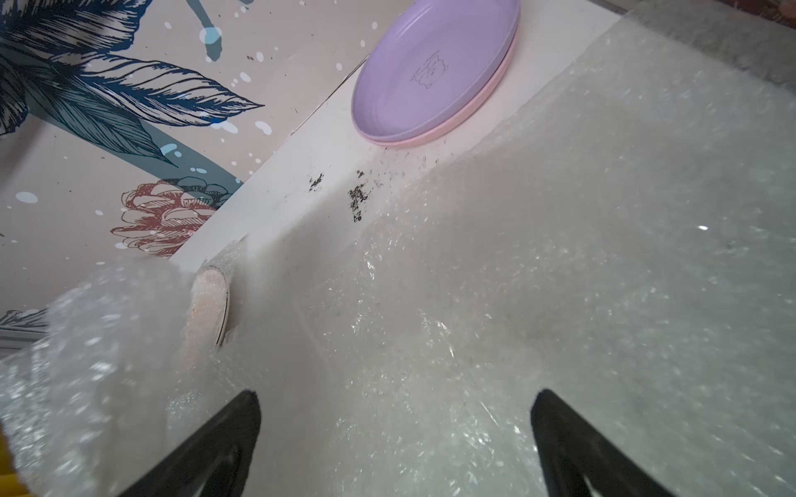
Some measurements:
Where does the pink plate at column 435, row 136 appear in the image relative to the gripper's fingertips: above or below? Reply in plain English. The pink plate at column 435, row 136 appears above the gripper's fingertips in the image.
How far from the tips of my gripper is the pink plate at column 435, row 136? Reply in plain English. The fingertips are 24.5 centimetres from the pink plate at column 435, row 136.
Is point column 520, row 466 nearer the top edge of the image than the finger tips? No.
